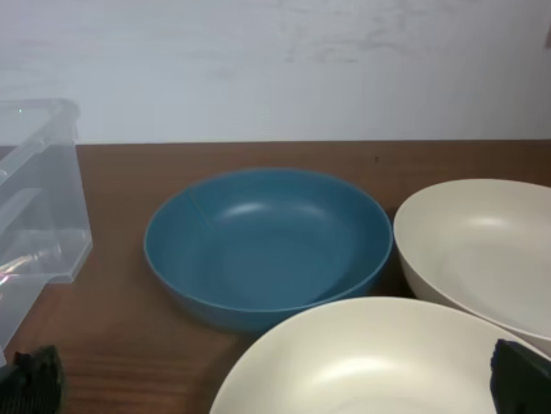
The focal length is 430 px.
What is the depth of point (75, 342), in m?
0.312
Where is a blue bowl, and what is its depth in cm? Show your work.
Position in the image: (268, 240)
Endpoints: (162, 282), (377, 203)
Size in pixels = sqrt((377 - 162)^2 + (282 - 203)^2) = 229 px
Actual size: about 19.7 cm
Depth = focal length * actual size / size in pixels = 430 * 19.7 / 229 = 37.0 cm
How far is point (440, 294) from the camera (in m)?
0.285
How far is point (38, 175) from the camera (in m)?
0.327
